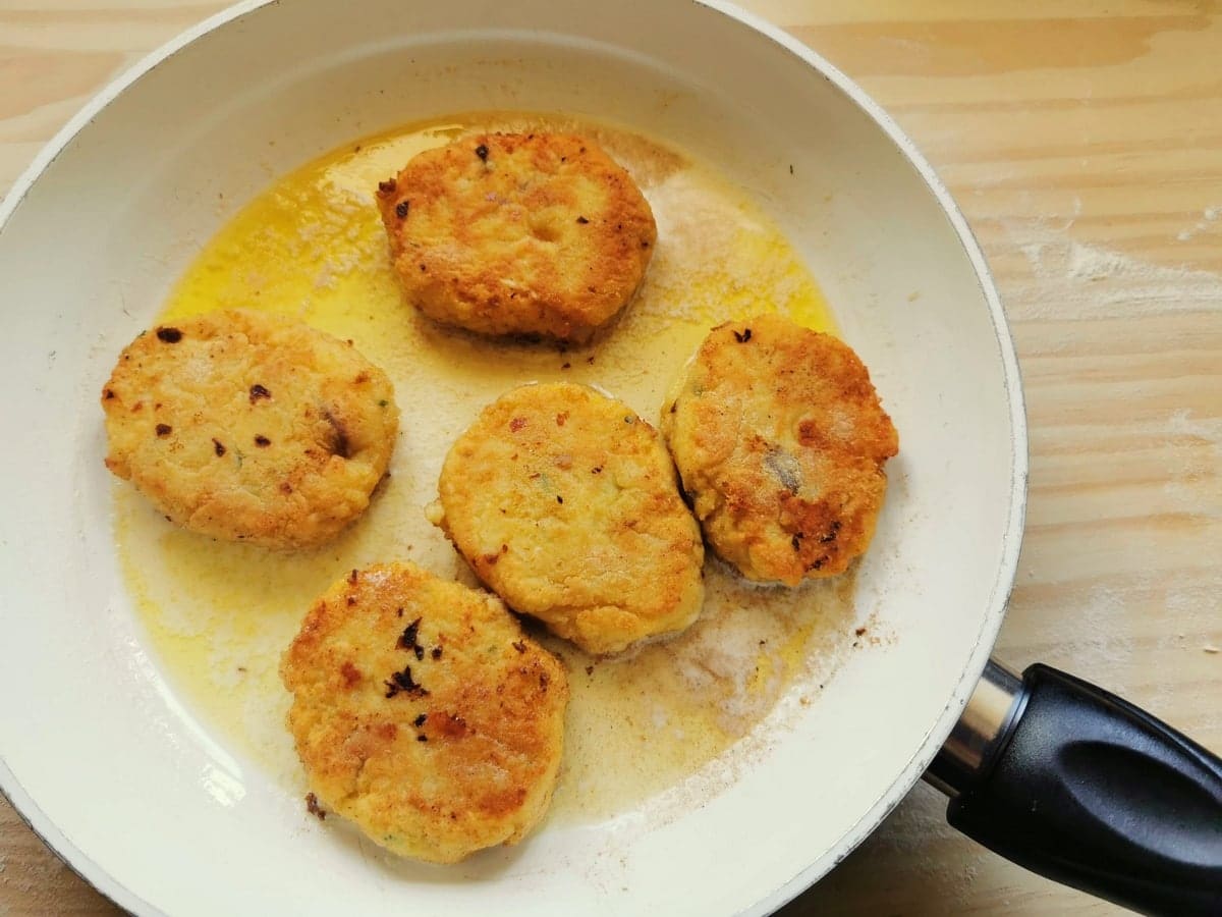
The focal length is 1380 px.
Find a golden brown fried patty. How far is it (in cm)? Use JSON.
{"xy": [424, 713], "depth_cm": 33.5}
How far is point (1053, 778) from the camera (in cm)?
31.4
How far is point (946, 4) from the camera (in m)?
0.415
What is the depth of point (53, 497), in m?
0.361
